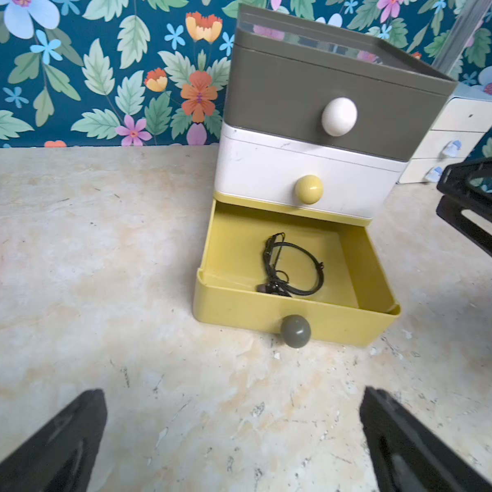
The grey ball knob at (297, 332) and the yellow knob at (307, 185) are 0.14 m apart.
